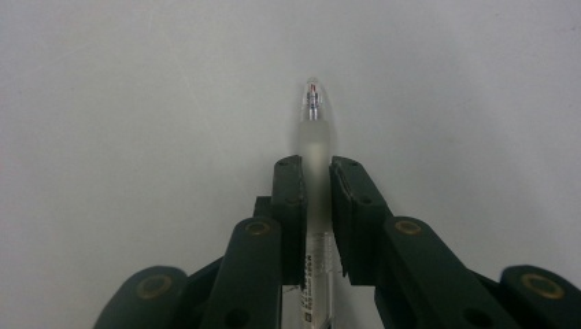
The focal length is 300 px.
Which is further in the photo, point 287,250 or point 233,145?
point 233,145

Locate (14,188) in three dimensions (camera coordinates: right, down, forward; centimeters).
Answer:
(-11.0, 1.0, 11.9)

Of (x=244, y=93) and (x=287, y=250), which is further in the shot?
(x=244, y=93)

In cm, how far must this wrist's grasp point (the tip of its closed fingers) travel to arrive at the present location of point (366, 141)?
2.7

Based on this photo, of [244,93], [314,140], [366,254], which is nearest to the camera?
[366,254]

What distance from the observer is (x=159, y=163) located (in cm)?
11.8

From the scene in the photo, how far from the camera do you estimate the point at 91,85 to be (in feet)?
0.392

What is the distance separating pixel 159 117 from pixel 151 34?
3.4 centimetres

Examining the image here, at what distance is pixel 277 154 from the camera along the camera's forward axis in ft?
0.374

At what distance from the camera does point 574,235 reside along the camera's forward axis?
0.379 ft

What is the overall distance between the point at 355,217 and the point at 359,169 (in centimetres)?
2.3

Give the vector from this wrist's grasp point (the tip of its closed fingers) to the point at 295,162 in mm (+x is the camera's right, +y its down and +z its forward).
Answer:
(-7, -7, -16)

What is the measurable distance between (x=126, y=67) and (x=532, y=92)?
162 mm

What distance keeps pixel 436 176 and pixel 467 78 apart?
0.041 meters

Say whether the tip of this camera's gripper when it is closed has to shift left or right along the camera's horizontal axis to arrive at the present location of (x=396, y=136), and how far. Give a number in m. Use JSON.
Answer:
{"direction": "right", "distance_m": 0.033}

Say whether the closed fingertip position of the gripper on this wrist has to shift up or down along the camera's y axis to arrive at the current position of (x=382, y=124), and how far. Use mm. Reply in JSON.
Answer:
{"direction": "up", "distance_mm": 22}

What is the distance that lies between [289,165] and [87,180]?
0.277 ft

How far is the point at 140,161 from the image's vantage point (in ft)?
0.389

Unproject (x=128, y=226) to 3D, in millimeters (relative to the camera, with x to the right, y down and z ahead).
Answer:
(-64, 25, 118)

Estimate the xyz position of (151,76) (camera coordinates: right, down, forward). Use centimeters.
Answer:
(-5.6, -3.5, 11.9)

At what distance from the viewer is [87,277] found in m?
0.118

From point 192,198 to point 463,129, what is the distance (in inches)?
4.36

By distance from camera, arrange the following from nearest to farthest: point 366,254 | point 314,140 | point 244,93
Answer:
point 366,254
point 314,140
point 244,93

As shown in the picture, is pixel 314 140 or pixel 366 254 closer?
pixel 366 254

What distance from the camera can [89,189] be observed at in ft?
0.389

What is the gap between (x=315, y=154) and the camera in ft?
0.318

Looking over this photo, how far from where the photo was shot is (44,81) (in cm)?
12.0
